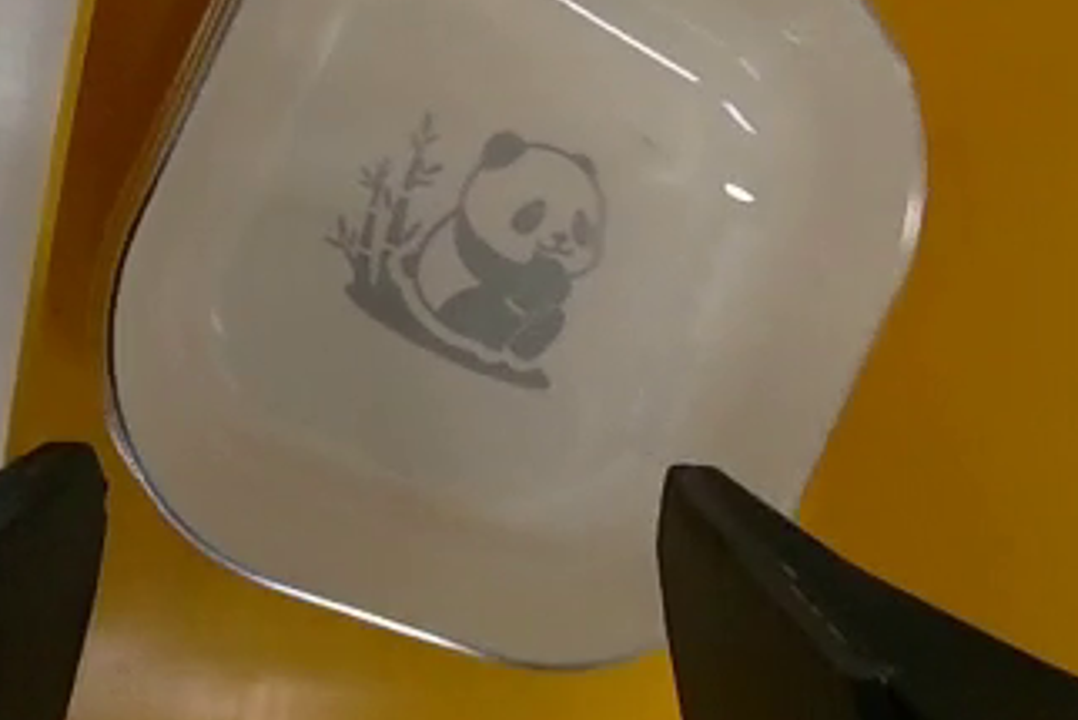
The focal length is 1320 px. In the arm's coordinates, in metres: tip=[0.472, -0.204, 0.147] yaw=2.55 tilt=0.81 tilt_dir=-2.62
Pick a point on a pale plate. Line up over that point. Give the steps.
Pale plate: at (533, 212)
Going straight down, the gripper lands at: (186, 352)
Gap right in the image: about 0.073 m
Gap up in the image: about 0.021 m
Image right, in the arm's axes = (cos(yaw), sin(yaw)) = (cos(2.55), sin(2.55)) = (-0.830, 0.558)
Image up, in the arm's axes = (-sin(yaw), cos(yaw)) = (-0.558, -0.830)
Move = gap right * image right + gap up * image up = 0.073 * (-0.830, 0.558) + 0.021 * (-0.558, -0.830) = (-0.072, 0.023) m
Target = tip + move = (0.472, -0.204) + (-0.072, 0.023) = (0.400, -0.181) m
Length of the move = sqrt((-0.072)^2 + 0.023^2) = 0.076 m
Lined up before moving (within 0.02 m)? 0.076 >= 0.02, so no
